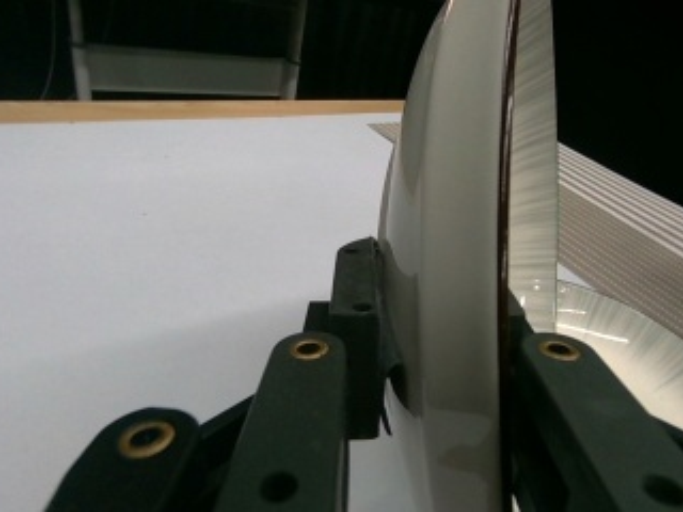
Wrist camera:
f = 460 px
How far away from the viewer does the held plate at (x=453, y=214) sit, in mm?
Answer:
about 70 millimeters
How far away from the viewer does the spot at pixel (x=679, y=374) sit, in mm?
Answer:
about 255 millimeters
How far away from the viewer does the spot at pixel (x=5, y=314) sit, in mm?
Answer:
about 232 millimeters
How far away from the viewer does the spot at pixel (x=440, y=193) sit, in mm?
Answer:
about 71 millimeters
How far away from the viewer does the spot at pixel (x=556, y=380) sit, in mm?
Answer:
about 63 millimeters
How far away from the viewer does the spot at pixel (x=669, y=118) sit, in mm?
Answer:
about 799 millimeters
